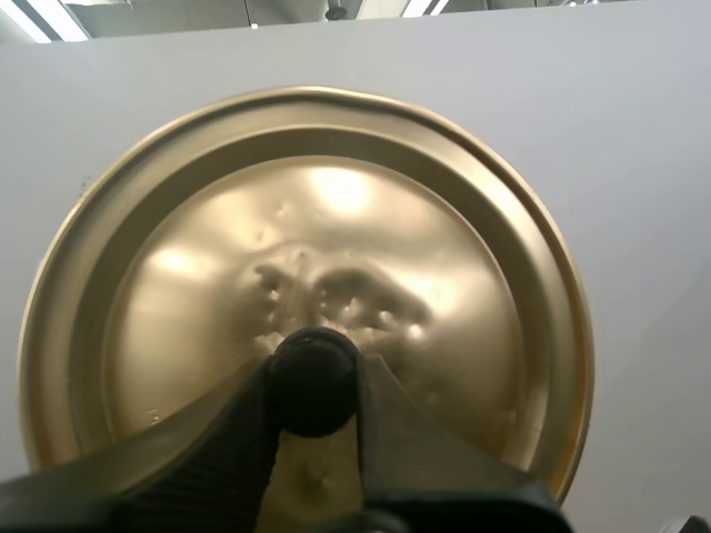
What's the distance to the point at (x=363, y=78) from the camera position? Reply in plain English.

The point at (x=363, y=78) appears at a camera distance of 408 millimeters.

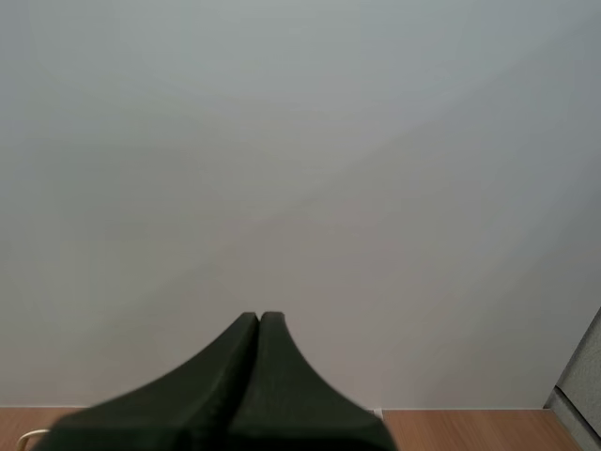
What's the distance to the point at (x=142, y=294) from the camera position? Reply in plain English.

The point at (x=142, y=294) appears at a camera distance of 428 millimeters.

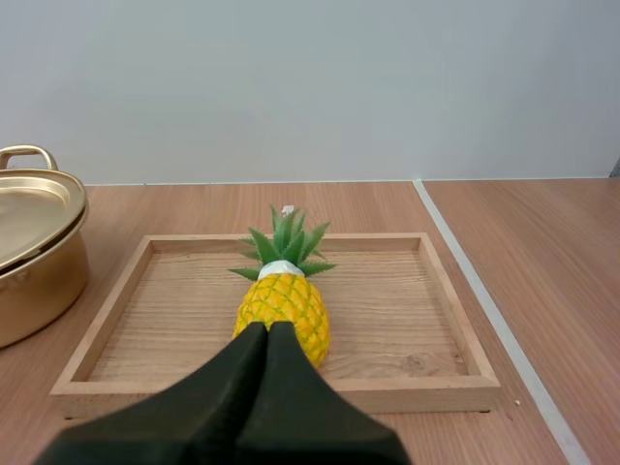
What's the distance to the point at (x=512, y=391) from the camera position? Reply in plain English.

The point at (x=512, y=391) appears at a camera distance of 241 millimeters.

